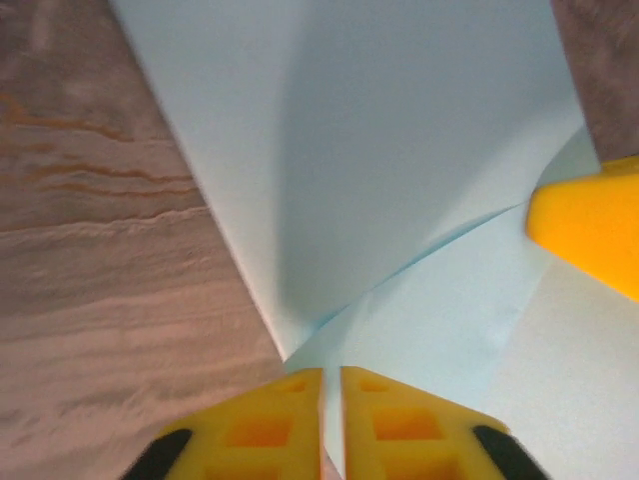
How far off is the surface at column 266, row 291 from whoever took this picture? (Unit: centimeters) Roughly is fine.
=> 9 centimetres.
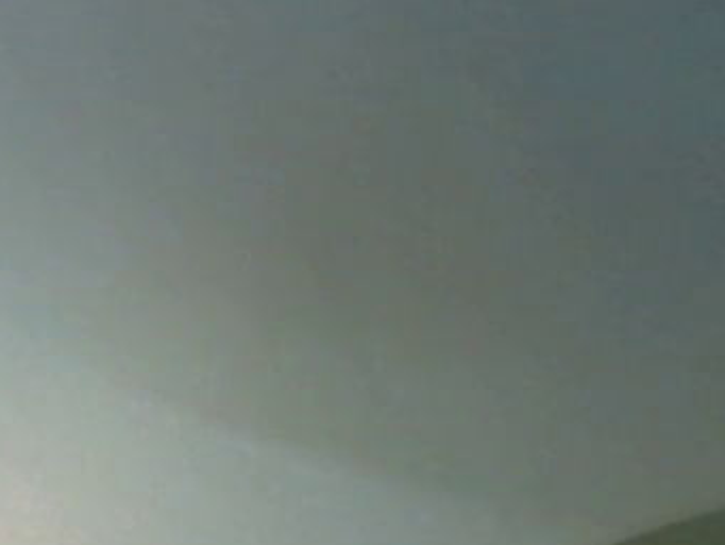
How far off is the surface at column 394, row 307 from whoever took this picture? (Unit: centimeters) Roughly is fine.
=> 9 centimetres.
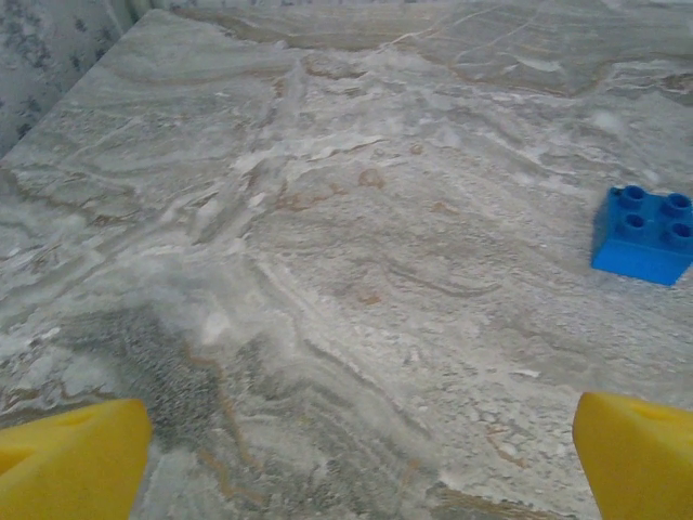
How far off is the surface at column 662, row 338 from whoever took this picture? (Unit: centimeters) Roughly is fine.
=> 16 centimetres.
